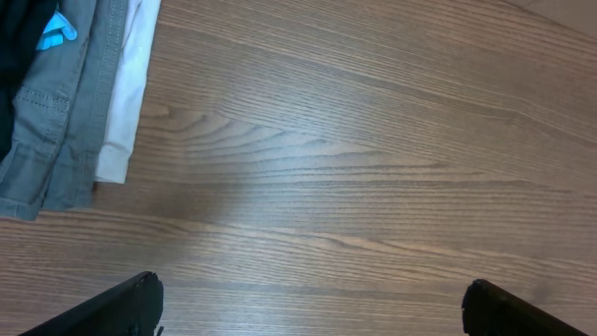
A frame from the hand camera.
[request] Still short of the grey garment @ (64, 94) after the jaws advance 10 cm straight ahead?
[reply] Yes.
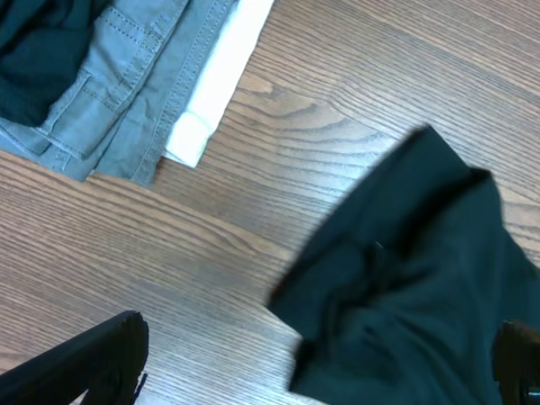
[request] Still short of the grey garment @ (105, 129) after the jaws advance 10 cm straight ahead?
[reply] Yes.
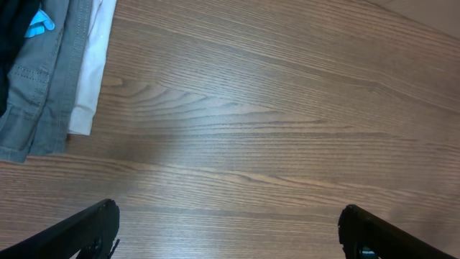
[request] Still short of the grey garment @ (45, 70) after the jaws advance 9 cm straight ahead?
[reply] Yes.
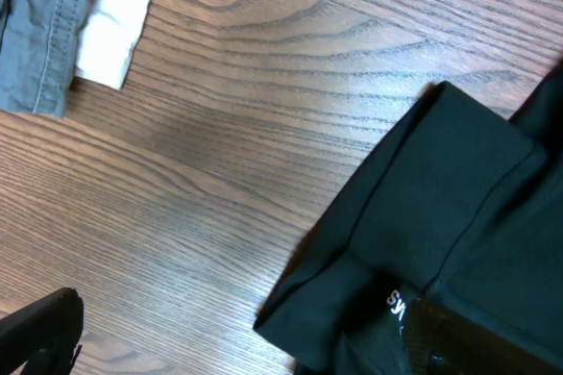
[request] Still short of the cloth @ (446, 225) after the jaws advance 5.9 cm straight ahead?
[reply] Yes.
